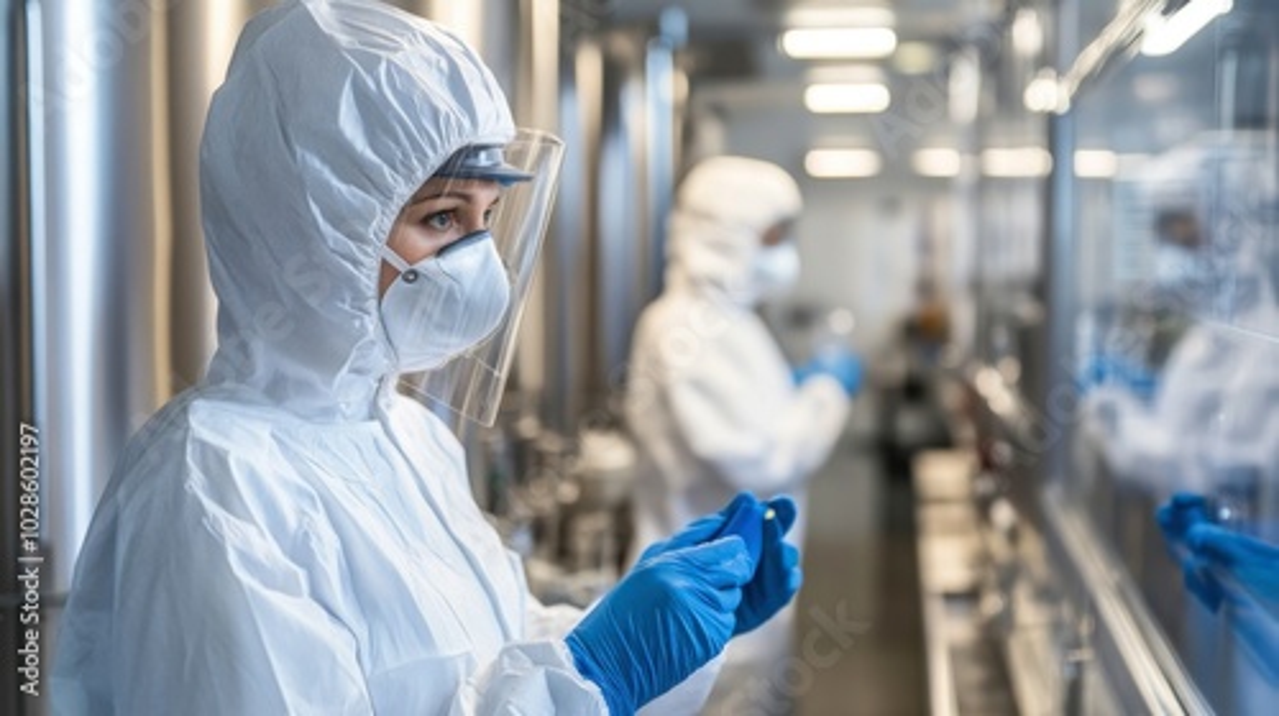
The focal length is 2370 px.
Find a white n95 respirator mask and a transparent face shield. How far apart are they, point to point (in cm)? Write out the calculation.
White n95 respirator mask: at (443, 303), depth ≈ 184.8 cm
Transparent face shield: at (517, 262), depth ≈ 196.3 cm
Gap in the image plane ≈ 6.3 cm
Depth gap = 196.3 − 184.8 = 11.5 cm
Total distance = √(gap in the image plane² + depth gap²) = √(6.3² + 11.5²) = 13.1 cm
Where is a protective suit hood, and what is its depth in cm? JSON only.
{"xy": [725, 223], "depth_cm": 417.6}
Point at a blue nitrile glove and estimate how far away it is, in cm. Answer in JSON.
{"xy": [771, 568], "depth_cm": 210.6}
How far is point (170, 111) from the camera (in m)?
2.256
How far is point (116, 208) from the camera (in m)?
2.232
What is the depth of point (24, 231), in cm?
218.3
